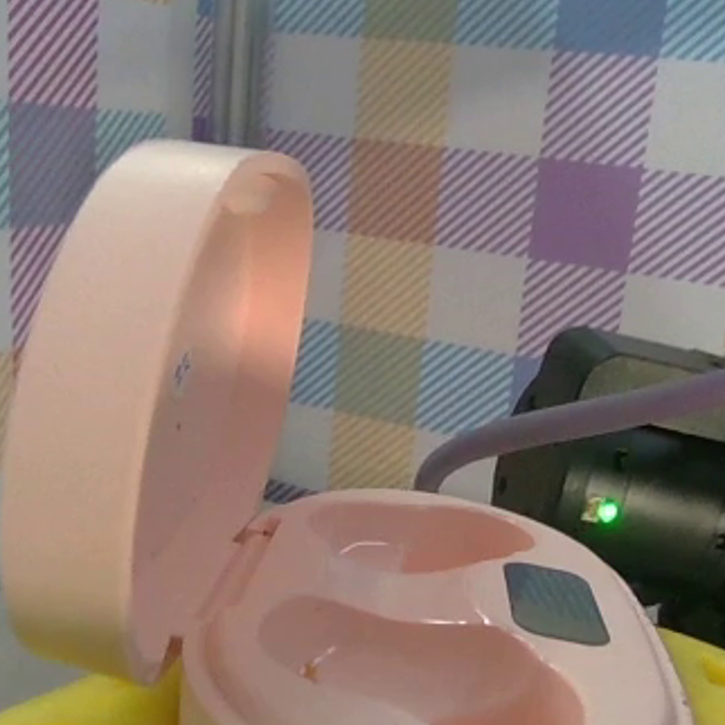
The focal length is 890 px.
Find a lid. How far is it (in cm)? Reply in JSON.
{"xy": [151, 397], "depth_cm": 5.1}
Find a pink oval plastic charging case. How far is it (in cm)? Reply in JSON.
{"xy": [431, 701], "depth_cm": 6.7}
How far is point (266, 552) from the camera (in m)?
0.08
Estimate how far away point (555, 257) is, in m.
0.78
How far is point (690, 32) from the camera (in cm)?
70.2
